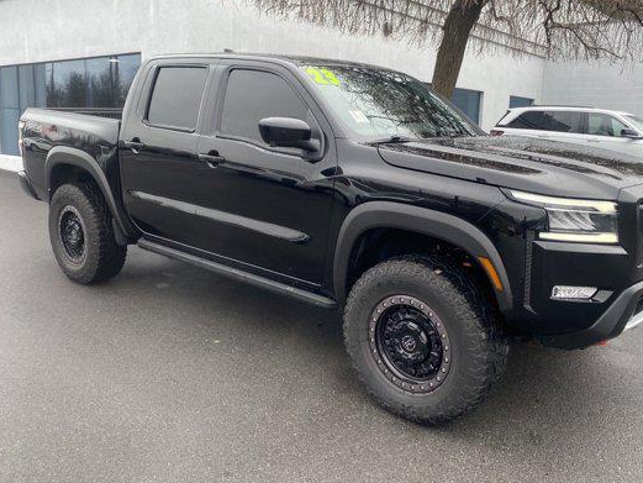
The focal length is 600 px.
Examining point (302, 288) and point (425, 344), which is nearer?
point (425, 344)

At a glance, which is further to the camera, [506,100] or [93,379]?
[506,100]

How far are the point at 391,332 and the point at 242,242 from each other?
47.0 inches

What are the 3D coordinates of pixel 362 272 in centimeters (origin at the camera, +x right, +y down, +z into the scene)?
(24, 18, 353)

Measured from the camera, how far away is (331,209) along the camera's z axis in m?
3.36

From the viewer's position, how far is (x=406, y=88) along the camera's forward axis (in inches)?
169

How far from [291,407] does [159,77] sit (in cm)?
270

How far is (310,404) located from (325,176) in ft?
4.15

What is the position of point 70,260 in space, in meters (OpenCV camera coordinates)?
(-2.18, 0.16, 5.36)

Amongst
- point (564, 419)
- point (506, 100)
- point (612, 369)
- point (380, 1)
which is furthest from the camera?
point (506, 100)

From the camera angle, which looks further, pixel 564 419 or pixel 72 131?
pixel 72 131

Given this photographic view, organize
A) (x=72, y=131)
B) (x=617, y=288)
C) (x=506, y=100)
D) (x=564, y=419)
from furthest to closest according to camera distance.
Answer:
(x=506, y=100)
(x=72, y=131)
(x=564, y=419)
(x=617, y=288)

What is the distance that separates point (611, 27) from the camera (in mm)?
10290

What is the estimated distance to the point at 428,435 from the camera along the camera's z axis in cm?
306

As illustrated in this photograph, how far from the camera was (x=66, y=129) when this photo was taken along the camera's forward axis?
5.12 metres

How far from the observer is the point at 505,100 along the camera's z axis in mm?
18053

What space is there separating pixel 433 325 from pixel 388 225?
56cm

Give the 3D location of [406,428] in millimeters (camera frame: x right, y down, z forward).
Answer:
(441, 963, 3122)

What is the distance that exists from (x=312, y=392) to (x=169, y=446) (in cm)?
88

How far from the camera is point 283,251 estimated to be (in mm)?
3640

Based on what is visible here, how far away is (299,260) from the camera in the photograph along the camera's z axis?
3.57 meters

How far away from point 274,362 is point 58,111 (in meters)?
3.27

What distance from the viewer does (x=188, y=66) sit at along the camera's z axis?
173 inches
